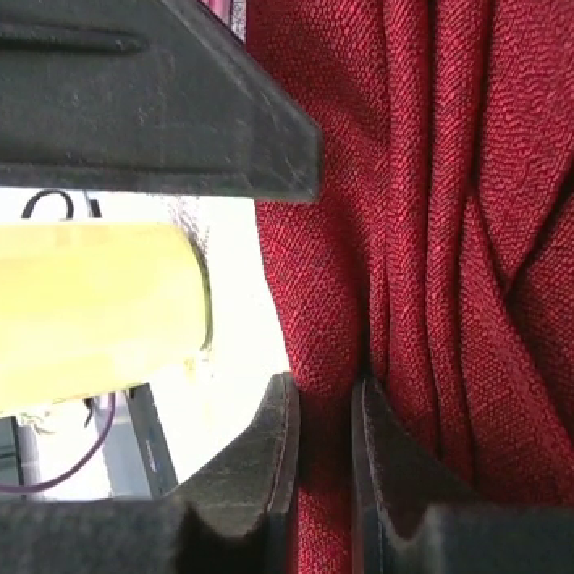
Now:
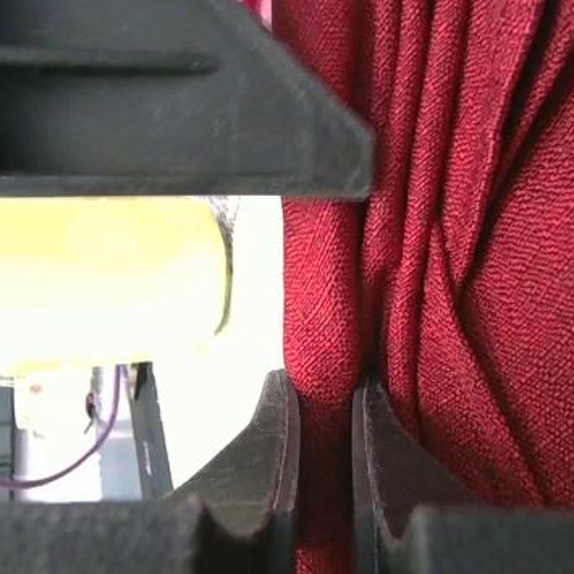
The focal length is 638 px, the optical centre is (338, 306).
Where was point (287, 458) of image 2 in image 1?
on the gripper
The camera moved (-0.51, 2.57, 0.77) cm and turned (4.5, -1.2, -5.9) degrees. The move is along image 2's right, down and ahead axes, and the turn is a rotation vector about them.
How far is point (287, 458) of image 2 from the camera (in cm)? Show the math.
Same point in image 1: it moves with the camera, so can't triangulate
Depth ≈ 9.3 cm
